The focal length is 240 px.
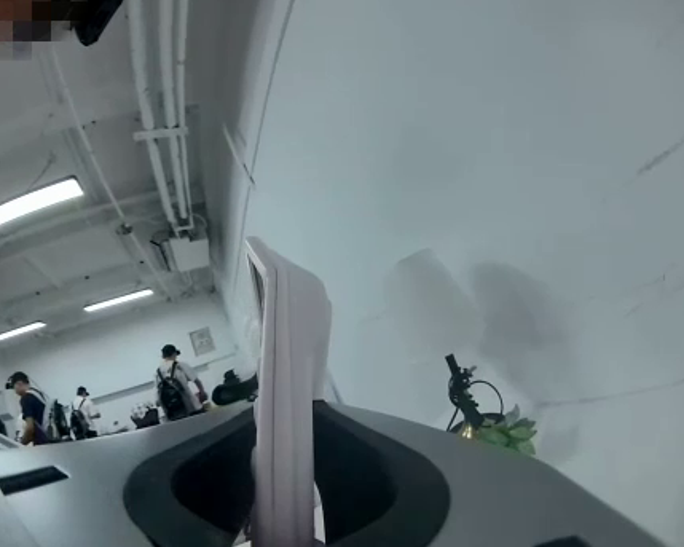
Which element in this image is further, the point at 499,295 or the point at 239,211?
the point at 239,211

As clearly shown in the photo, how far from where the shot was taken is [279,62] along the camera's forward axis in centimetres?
81.8

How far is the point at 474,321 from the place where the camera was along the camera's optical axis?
0.373 m

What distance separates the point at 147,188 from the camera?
2.469m

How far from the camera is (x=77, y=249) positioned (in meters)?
2.245

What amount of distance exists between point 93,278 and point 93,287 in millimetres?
262

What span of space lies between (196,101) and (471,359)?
2712 mm

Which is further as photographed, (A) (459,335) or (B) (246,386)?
(B) (246,386)

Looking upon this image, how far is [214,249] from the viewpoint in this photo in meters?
3.755

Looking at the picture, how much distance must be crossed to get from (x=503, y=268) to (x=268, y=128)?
3.815 ft

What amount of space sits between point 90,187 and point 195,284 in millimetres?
3251

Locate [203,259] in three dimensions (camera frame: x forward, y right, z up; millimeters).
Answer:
(3407, -2188, 242)

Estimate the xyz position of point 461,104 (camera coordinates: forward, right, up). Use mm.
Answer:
(392, 236, 316)

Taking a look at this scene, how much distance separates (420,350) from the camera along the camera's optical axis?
1.265ft

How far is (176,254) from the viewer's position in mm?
2916

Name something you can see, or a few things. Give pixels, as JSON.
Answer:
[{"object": "calculator", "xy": [284, 399]}]

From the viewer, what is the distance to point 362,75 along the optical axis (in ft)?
1.787

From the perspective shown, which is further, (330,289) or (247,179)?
(247,179)
